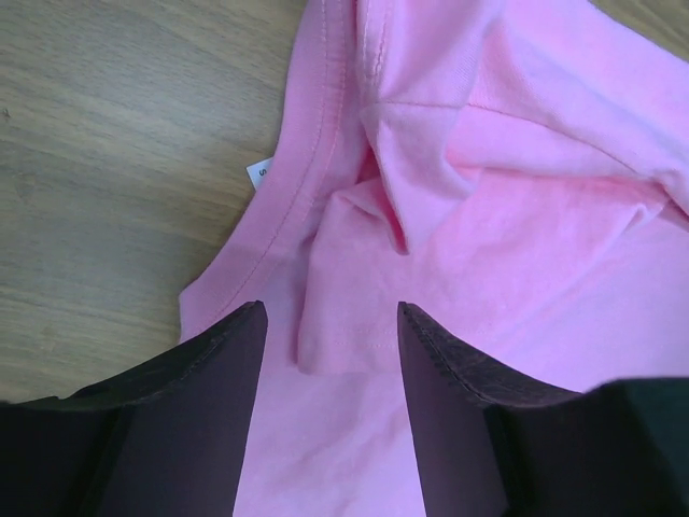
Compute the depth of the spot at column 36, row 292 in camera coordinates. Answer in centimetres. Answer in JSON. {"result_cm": 16.3}
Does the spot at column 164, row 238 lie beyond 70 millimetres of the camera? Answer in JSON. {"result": true}
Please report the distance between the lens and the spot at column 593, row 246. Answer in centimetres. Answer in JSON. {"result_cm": 21.0}
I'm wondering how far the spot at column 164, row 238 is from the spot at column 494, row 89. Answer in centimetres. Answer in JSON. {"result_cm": 14.4}
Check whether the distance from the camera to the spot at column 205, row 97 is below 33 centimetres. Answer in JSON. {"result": true}
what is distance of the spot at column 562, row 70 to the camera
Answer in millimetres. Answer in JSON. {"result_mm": 169}
